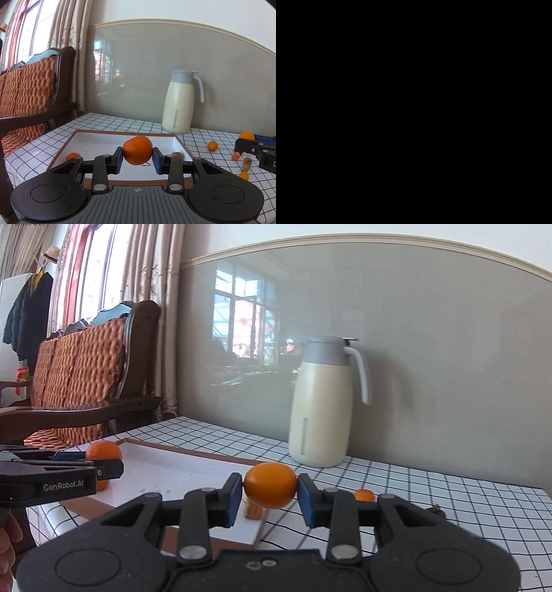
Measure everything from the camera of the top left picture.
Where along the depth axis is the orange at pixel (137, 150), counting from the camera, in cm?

13.4 centimetres, roughly.

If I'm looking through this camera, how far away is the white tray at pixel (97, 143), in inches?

Depth: 15.9 inches.

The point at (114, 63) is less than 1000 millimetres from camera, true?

Yes.

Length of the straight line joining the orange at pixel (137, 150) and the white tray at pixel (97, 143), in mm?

roughly 306 millimetres

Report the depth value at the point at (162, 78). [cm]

Maybe 63.4 centimetres.

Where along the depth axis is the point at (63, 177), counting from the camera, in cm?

It's about 6.2 centimetres away.

